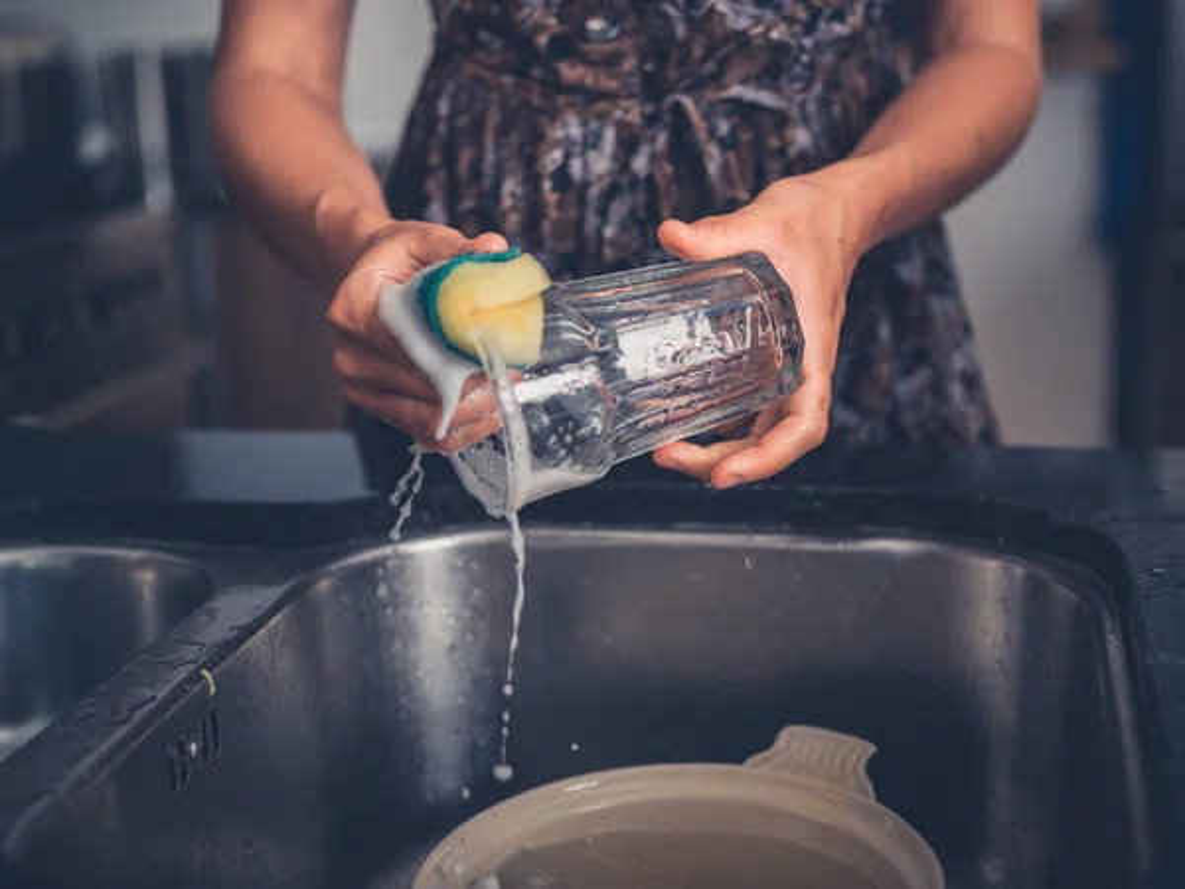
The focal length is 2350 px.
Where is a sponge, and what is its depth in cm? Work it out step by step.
Position in the image: (486, 305)
Opposite edges: (417, 283), (542, 321)
Apparent span = √((542 - 417)² + (321 - 283)²) = 131 px
True span ≈ 4.7 cm
Depth = focal length × true span / apparent span = 2350 × 4.7 / 131 = 84.3 cm
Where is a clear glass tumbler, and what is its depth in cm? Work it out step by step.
Position in the image: (636, 372)
Opposite edges: (459, 471), (787, 289)
Apparent span = √((787 - 459)² + (471 - 289)²) = 375 px
True span ≈ 15.3 cm
Depth = focal length × true span / apparent span = 2350 × 15.3 / 375 = 95.9 cm
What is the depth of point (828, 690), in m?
1.12
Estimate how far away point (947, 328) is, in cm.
135.3
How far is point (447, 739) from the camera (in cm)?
113.0
